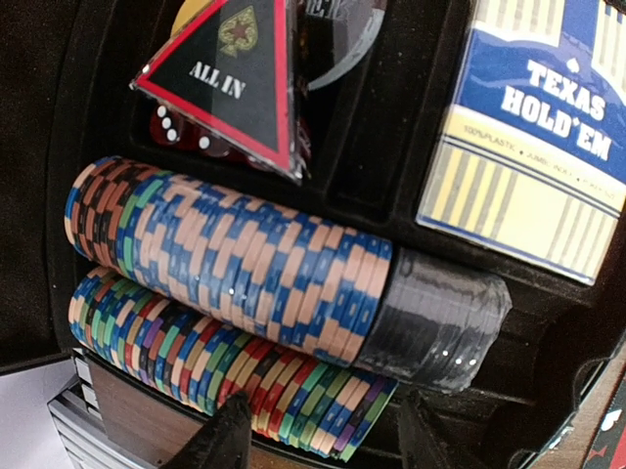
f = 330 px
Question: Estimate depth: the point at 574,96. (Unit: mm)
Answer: Approx. 70 millimetres.

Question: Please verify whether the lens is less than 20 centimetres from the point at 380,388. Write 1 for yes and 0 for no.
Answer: 1

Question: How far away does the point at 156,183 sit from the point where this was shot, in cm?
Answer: Approx. 8.9 centimetres.

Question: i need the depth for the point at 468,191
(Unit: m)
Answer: Approx. 0.083 metres.

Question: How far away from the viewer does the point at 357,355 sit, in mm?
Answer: Approx. 82 millimetres.

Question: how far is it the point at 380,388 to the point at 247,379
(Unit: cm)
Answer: Approx. 4.2 centimetres.

